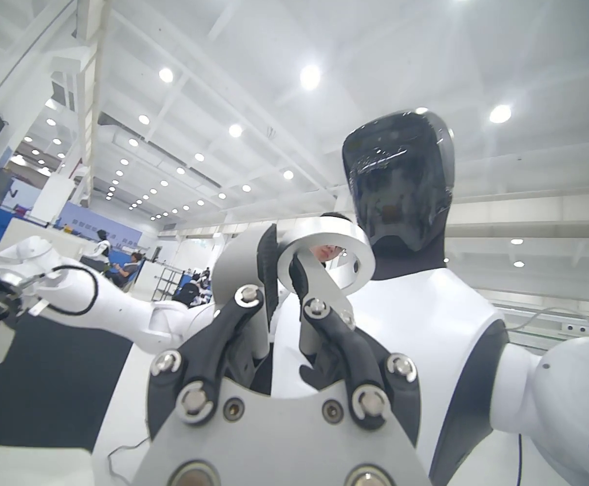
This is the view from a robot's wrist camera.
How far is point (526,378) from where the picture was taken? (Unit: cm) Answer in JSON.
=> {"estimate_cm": 22.0}
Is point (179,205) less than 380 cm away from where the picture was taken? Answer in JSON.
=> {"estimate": false}
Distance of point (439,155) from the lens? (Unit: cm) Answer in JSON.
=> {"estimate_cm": 33.5}
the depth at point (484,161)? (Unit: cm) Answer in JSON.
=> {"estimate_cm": 392.5}
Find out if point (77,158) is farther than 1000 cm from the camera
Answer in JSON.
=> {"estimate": false}
